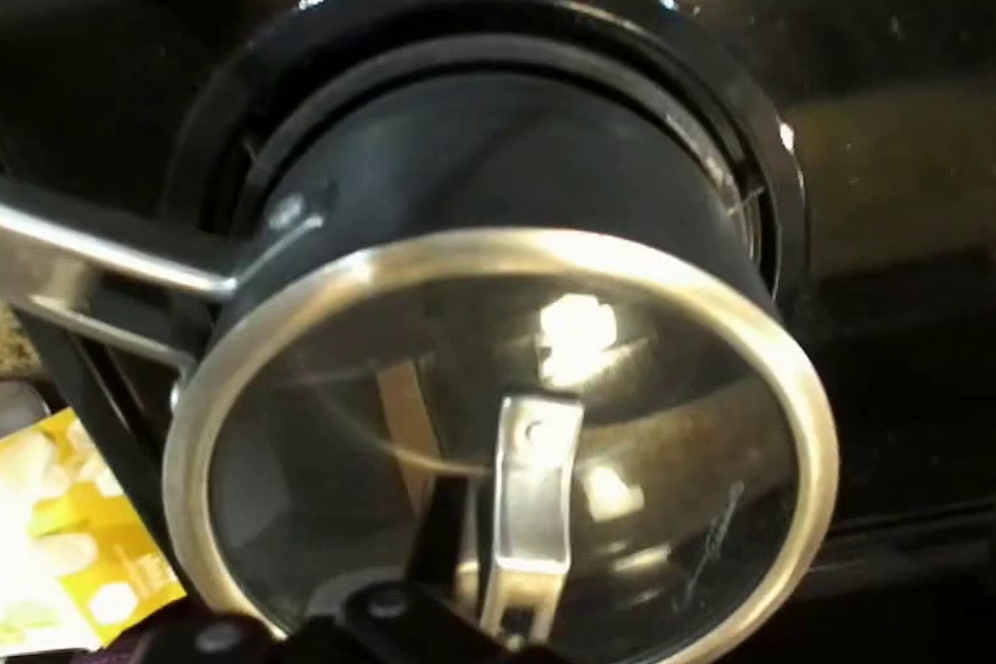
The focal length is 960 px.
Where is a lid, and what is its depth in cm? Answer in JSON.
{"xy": [533, 393], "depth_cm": 22.3}
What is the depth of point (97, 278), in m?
0.227
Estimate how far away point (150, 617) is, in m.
0.474
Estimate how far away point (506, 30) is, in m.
0.294
